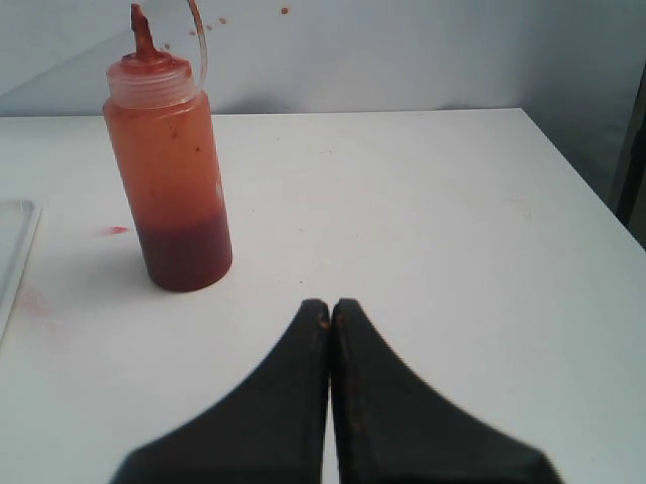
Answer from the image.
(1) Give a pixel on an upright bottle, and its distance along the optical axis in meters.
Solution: (x=171, y=166), 0.34 m
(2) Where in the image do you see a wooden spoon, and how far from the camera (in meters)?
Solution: Not in this picture
